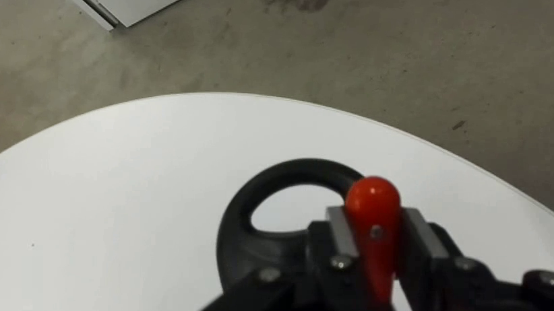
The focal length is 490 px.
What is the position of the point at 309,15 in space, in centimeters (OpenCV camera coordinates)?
(8.7, -37.3, 135.1)

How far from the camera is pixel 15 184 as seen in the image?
0.472 meters

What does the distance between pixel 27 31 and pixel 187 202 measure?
74.66 inches

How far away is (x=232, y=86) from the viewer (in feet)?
4.520

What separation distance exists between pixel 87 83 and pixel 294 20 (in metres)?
0.748

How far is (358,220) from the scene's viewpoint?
16.2cm

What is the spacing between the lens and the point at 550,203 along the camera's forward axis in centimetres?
89.8

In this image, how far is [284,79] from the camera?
4.280ft

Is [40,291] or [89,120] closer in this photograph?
[40,291]

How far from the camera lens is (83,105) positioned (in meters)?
1.625

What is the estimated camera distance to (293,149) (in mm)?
344

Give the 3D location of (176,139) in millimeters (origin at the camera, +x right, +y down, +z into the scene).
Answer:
(-81, -13, 400)

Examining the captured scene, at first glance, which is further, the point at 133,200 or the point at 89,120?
the point at 89,120

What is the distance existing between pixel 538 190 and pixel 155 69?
3.666 feet

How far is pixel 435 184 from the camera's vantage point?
0.949 ft

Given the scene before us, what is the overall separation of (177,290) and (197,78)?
3.845 feet

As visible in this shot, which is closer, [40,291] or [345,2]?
[40,291]
